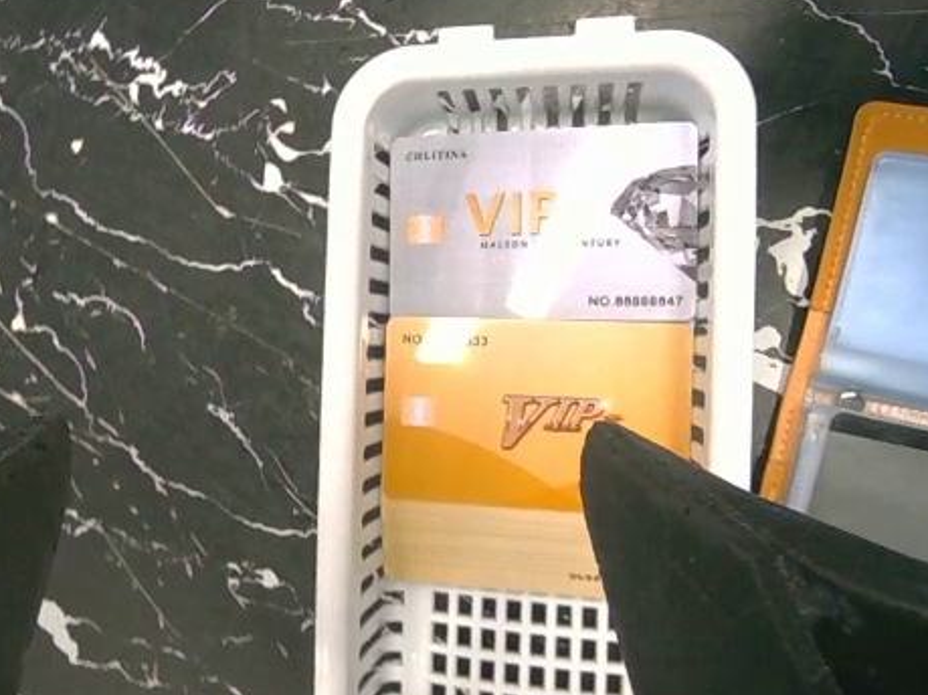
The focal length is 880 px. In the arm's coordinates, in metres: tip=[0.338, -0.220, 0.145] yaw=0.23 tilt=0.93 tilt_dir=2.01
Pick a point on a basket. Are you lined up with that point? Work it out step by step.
Basket: at (484, 663)
Spot straight below the gripper: (427, 406)
Gap right in the image: about 0.014 m
Gap up in the image: about -0.080 m
Image right, in the arm's axes = (cos(yaw), sin(yaw)) = (cos(0.23), sin(0.23)) = (0.974, 0.228)
Image up, in the arm's axes = (-sin(yaw), cos(yaw)) = (-0.228, 0.974)
Move = gap right * image right + gap up * image up = 0.014 * (0.974, 0.228) + (-0.080) * (-0.228, 0.974) = (0.032, -0.075) m
Target = tip + move = (0.338, -0.220) + (0.032, -0.075) = (0.370, -0.295) m
Distance to move = sqrt(0.032^2 + (-0.075)^2) = 0.082 m
Lined up (within 0.02 m)? 0.082 >= 0.02, so no
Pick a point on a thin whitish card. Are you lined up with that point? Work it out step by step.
Thin whitish card: at (542, 217)
Spot straight below the gripper: (427, 406)
Gap right in the image: about 0.033 m
Gap up in the image: about 0.054 m
Image right, in the arm's axes = (cos(yaw), sin(yaw)) = (cos(0.23), sin(0.23)) = (0.974, 0.228)
Image up, in the arm's axes = (-sin(yaw), cos(yaw)) = (-0.228, 0.974)
Move = gap right * image right + gap up * image up = 0.033 * (0.974, 0.228) + 0.054 * (-0.228, 0.974) = (0.020, 0.060) m
Target = tip + move = (0.338, -0.220) + (0.020, 0.060) = (0.358, -0.160) m
Distance to move = sqrt(0.020^2 + 0.060^2) = 0.063 m
Lined up (within 0.02 m)? 0.063 >= 0.02, so no
